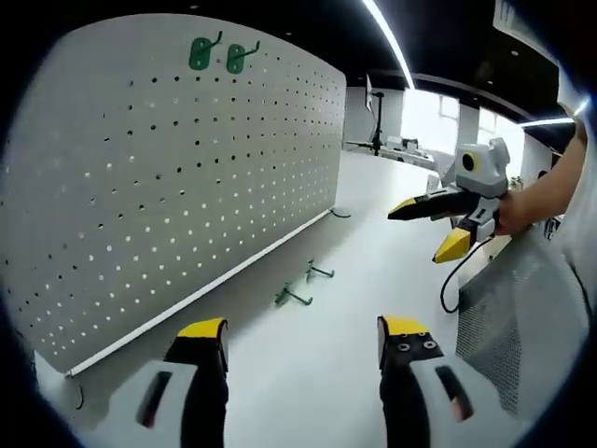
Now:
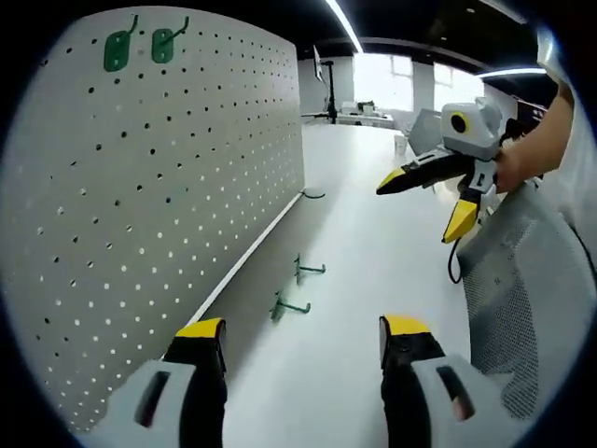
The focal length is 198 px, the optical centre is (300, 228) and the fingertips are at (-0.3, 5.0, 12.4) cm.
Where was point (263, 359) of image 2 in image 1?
[261, 339]
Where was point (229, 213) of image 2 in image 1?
[251, 213]
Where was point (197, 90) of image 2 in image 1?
[257, 101]
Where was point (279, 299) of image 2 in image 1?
[287, 287]
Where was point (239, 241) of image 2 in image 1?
[255, 240]
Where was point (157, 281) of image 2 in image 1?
[171, 251]
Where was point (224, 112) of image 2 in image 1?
[275, 124]
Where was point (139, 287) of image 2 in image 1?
[155, 250]
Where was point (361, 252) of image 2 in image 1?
[371, 267]
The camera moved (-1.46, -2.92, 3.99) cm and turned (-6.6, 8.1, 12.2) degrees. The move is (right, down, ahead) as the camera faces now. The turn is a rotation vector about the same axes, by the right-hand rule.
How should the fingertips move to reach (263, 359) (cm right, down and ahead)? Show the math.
Match in image 1: (261, 339)
Lens distortion: too large to triangulate
Depth by eye ≈ 18.0 cm
Right of the camera ≈ -4.1 cm
Down from the camera ≈ 14.5 cm
Offset = (right, down, depth) - fingertips = (-4.1, 14.5, 18.0) - (-0.3, 5.0, 12.4) = (-3.8, 9.5, 5.6) cm
Between the fingers? no
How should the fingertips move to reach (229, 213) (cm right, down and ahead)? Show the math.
Match in image 1: (251, 213)
Lens distortion: too large to triangulate
Depth by eye ≈ 25.7 cm
Right of the camera ≈ -9.8 cm
Down from the camera ≈ -2.1 cm
Offset = (right, down, depth) - fingertips = (-9.8, -2.1, 25.7) - (-0.3, 5.0, 12.4) = (-9.5, -7.1, 13.3) cm
Between the fingers? no
